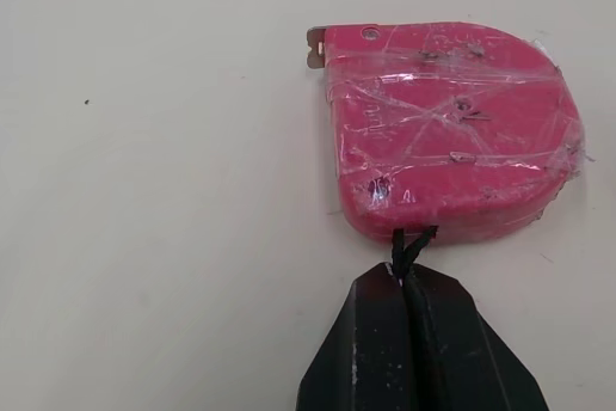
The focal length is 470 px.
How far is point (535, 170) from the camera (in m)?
0.102
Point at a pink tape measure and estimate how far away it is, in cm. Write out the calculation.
Location: (454, 130)
Edge pixels: (334, 136), (583, 130)
Size in the image = sqrt((583 - 334)**2 + (136 - 130)**2) = 249 px
True size ~ 5.8 cm
Depth = focal length * true size / size in the image = 470 * 5.8 / 249 = 10.9 cm
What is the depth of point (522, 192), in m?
0.099
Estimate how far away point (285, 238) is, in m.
0.105
